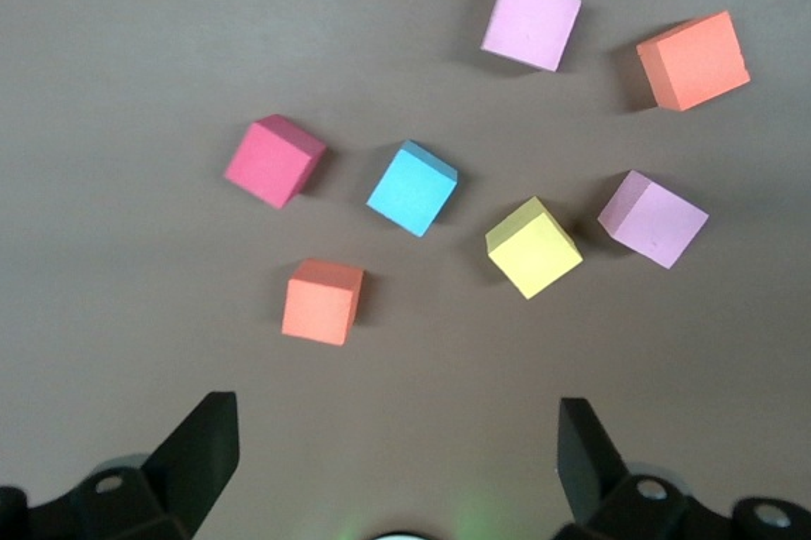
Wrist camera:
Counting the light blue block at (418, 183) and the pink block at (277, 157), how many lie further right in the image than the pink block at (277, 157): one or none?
one
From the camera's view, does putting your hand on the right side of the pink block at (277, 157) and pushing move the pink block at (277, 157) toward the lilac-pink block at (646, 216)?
no
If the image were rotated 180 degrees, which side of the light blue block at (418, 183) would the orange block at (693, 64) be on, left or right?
left
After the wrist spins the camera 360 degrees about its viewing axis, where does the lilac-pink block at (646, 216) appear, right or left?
right
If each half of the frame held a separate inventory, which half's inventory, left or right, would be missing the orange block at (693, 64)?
left
